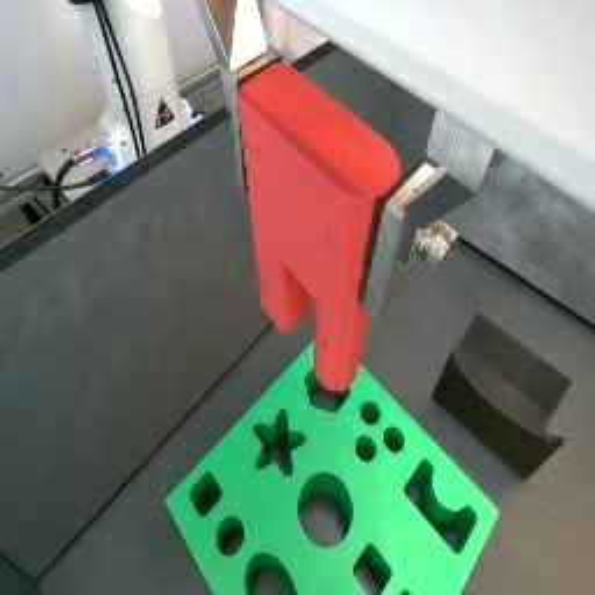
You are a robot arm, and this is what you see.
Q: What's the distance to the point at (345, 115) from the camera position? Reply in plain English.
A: The camera is 127 mm from the point at (345, 115).
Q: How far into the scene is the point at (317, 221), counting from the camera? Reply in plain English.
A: Depth: 128 mm.
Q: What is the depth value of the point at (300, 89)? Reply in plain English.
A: Maybe 135 mm.
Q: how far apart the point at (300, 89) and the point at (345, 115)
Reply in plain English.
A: ~20 mm
